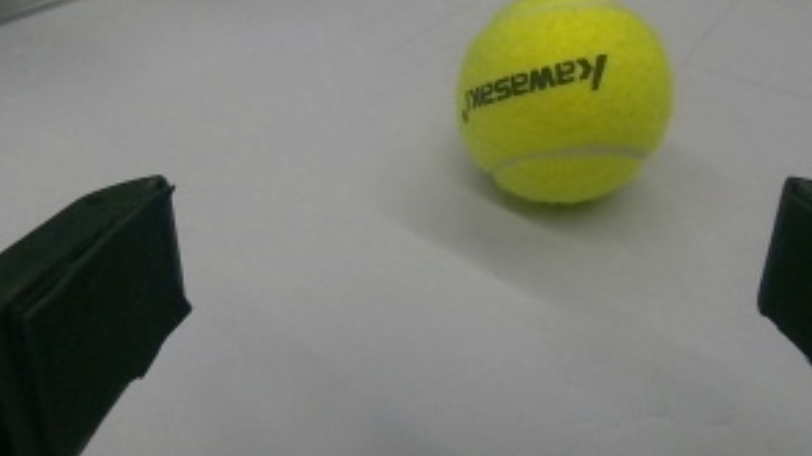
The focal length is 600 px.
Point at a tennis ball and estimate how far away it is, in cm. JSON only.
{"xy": [564, 83], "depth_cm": 15.7}
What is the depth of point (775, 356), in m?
0.150
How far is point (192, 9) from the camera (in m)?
0.333
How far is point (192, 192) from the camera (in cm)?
20.5
